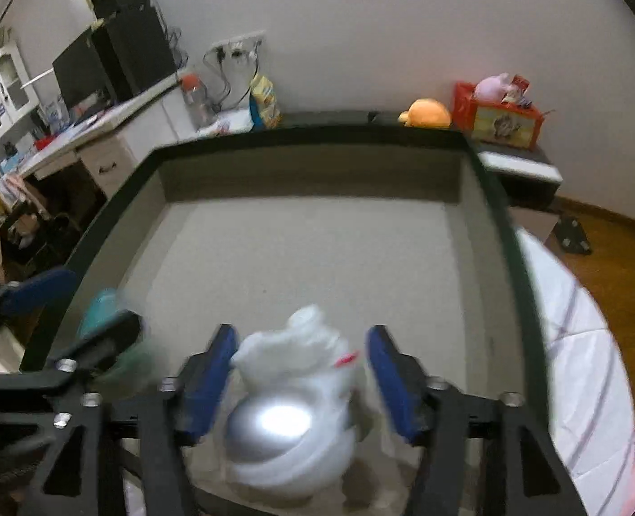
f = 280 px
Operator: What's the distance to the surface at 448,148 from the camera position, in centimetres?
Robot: approx. 17.6 centimetres
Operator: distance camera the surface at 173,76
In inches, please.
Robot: approx. 32.6 inches
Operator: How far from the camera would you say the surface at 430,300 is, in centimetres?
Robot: approx. 15.0 centimetres
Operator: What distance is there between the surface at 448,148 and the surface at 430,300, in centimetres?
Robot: approx. 11.3 centimetres
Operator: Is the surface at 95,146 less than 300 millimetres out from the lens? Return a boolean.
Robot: false
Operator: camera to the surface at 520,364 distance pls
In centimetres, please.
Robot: approx. 8.2 centimetres
